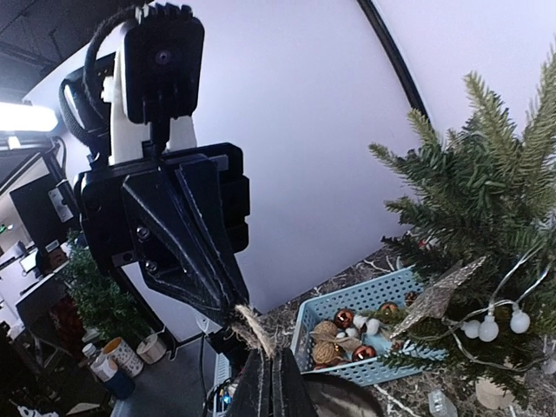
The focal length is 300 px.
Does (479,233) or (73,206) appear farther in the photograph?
(73,206)

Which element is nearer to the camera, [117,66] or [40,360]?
[117,66]

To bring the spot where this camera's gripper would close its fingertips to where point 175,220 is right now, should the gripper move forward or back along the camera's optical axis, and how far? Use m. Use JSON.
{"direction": "forward", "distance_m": 0.026}

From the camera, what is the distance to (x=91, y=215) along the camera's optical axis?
0.13 m

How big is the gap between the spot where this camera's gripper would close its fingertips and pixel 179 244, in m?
0.06

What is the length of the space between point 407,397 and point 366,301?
0.24 meters

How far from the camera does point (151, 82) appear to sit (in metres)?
0.12

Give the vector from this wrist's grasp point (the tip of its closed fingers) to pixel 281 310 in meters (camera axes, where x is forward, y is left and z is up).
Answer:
(0.695, -0.032, -0.228)

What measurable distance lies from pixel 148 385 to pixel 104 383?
0.428 ft

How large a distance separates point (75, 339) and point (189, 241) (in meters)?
1.69

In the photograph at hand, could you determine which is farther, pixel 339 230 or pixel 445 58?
pixel 339 230

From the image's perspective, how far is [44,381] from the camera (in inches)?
87.78

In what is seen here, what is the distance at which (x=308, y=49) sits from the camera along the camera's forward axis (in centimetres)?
72.7

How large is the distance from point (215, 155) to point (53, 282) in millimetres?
941

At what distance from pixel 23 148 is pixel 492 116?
0.82 meters

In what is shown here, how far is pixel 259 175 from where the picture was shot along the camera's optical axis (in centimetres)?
78.2

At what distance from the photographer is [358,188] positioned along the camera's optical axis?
2.719 ft

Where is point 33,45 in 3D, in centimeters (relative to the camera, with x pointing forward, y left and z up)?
(217.7, 257.6, 177.7)

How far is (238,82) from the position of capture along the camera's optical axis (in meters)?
0.72

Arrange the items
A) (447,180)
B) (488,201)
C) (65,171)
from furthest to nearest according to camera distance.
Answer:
1. (65,171)
2. (447,180)
3. (488,201)

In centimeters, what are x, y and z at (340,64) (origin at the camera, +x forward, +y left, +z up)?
(74.8, -19.7, 40.2)

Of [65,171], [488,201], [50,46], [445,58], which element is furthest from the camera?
[50,46]

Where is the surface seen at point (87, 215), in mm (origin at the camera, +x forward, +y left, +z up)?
(133, 93, -3)

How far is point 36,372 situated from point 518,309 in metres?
3.76

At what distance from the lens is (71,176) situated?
70.7cm

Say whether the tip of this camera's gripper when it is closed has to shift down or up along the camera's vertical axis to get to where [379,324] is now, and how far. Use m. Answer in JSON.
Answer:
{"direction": "down", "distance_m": 0.176}

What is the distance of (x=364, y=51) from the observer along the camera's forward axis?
749 mm
